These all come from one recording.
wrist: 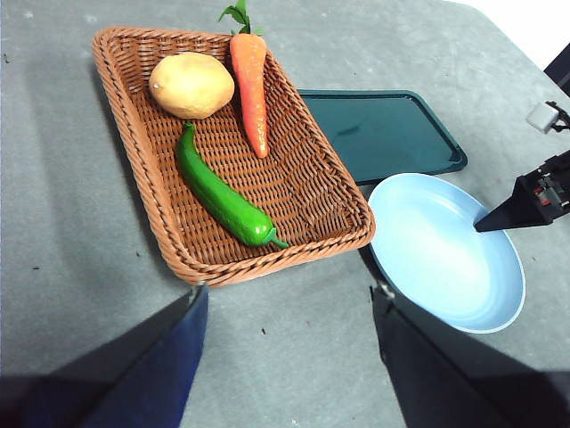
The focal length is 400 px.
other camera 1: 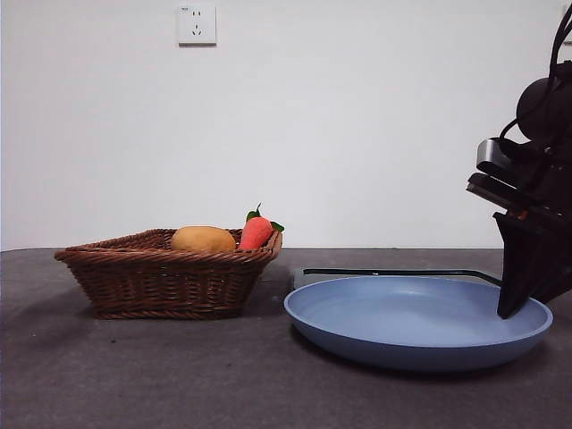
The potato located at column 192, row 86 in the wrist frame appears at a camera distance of 39 cm.
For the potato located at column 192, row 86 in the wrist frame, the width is 8 cm.
